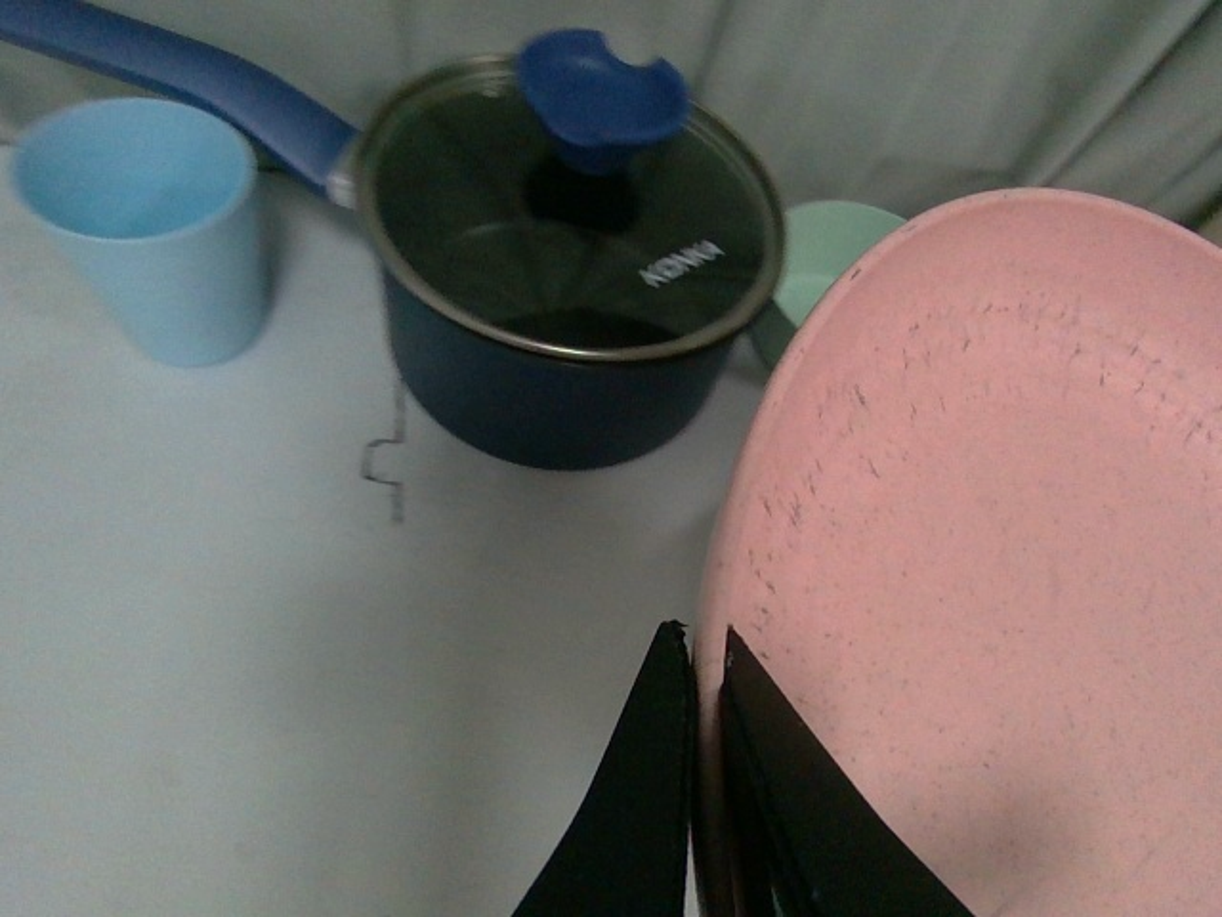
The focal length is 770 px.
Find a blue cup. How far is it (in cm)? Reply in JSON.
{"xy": [144, 218], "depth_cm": 30.6}
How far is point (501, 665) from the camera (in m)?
0.29
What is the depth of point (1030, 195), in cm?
15.1
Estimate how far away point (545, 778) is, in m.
0.27
